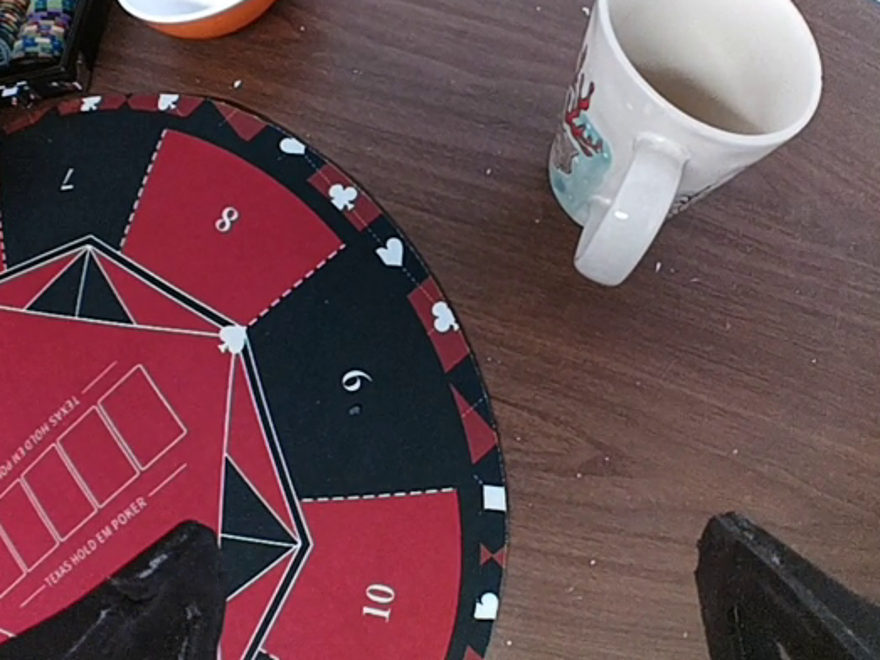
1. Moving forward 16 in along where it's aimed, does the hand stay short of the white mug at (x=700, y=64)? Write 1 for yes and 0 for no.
0
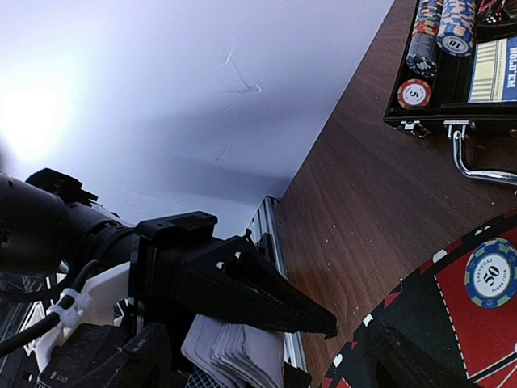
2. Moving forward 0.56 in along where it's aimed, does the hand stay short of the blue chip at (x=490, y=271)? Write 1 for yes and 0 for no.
1
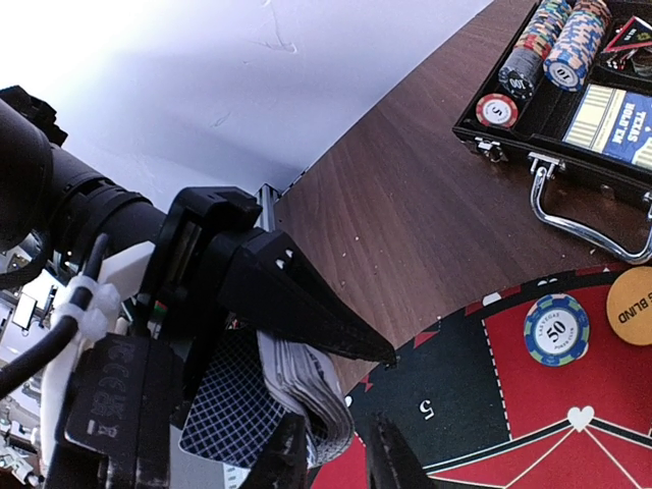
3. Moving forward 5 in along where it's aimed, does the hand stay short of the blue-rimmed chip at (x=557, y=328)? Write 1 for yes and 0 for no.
0
